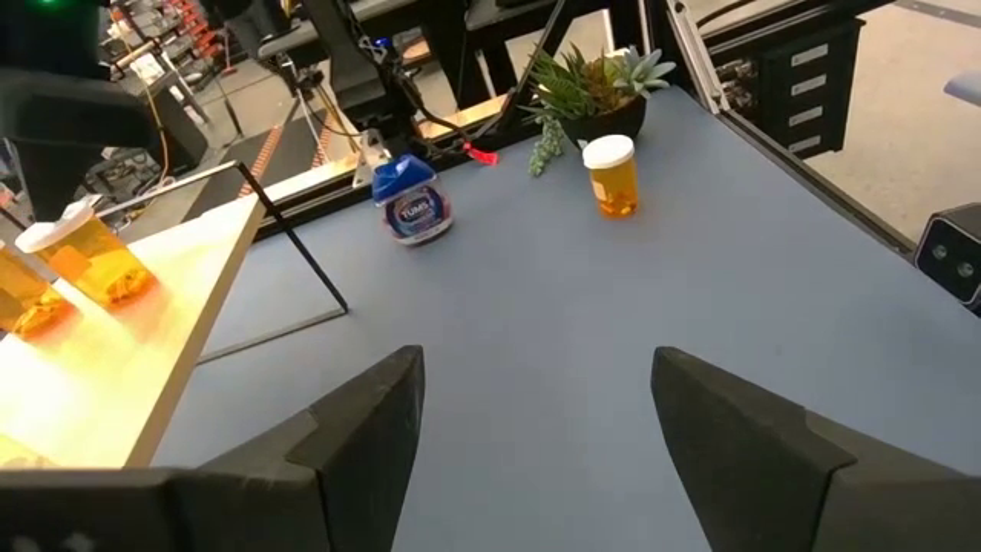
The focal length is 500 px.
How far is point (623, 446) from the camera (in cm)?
30.7
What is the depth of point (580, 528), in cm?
28.1
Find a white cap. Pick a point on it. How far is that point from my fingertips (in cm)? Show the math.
Where the fingertips would meet: pixel (541, 367), depth: about 11.0 cm
White cap: pixel (607, 151), depth: about 44.7 cm
Forward = object depth - fingertip depth = 44.7 - 11.0 = 33.7 cm
Right of the fingertips: about 9.1 cm
Down from the fingertips: about -13.6 cm
Distance = sqrt(forward^2 + right^2 + down^2) = sqrt(33.7^2 + 9.1^2 + (-13.6)^2) = 37.5 cm
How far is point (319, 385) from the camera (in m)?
0.44
